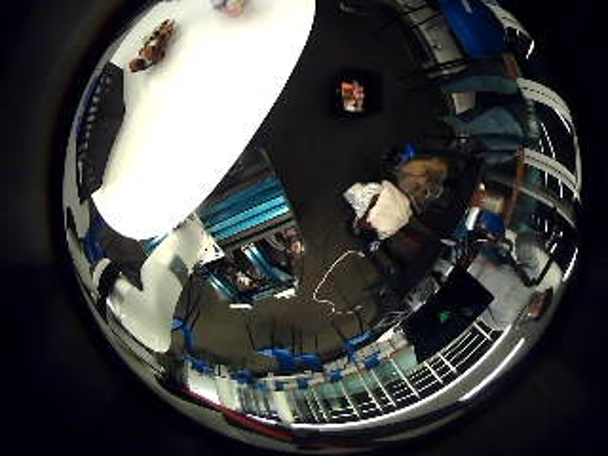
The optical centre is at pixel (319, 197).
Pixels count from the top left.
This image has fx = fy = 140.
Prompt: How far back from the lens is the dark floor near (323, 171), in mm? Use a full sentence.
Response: Seen from the camera, the dark floor near (323, 171) lies at a depth of 1114 mm.

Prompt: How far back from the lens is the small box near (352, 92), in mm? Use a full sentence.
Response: Seen from the camera, the small box near (352, 92) lies at a depth of 895 mm.

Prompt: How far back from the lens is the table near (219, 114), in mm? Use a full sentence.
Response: Seen from the camera, the table near (219, 114) lies at a depth of 201 mm.

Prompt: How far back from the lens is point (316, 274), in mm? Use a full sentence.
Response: Seen from the camera, point (316, 274) lies at a depth of 1441 mm.

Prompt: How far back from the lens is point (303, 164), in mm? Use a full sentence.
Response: Seen from the camera, point (303, 164) lies at a depth of 1050 mm.

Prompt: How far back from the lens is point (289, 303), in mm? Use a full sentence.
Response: Seen from the camera, point (289, 303) lies at a depth of 1503 mm.

